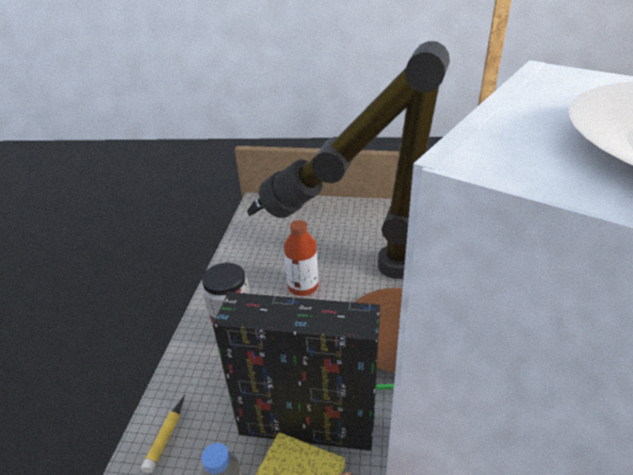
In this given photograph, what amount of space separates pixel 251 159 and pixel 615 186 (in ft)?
3.185

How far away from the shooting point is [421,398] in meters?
0.407

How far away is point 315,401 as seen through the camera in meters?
0.607

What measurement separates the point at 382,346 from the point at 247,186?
0.594 m

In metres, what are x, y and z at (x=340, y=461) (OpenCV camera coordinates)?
(0.031, 0.287, 0.615)

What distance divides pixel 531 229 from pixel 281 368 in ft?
1.266

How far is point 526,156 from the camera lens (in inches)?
11.79

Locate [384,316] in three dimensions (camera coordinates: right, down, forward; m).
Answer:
(0.121, 0.140, 0.850)

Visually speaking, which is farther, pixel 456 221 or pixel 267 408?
pixel 267 408

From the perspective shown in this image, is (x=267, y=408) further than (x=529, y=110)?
Yes

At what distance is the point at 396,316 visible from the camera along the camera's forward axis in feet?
2.786

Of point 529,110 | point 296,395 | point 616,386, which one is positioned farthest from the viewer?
point 296,395

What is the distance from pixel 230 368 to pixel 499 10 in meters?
1.348

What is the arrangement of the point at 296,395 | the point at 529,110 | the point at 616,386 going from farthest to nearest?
the point at 296,395
the point at 529,110
the point at 616,386

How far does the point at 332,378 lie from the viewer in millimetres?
573

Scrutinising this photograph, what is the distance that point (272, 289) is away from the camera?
92.7 cm

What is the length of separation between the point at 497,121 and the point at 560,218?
0.389 ft

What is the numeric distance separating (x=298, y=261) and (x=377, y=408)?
0.942ft

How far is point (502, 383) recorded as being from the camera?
1.121 feet

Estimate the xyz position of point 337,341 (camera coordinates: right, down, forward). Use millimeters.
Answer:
(24, 116, 533)

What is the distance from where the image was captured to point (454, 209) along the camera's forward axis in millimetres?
292

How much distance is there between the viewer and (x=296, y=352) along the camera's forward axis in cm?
55.7

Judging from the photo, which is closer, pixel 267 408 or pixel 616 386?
pixel 616 386
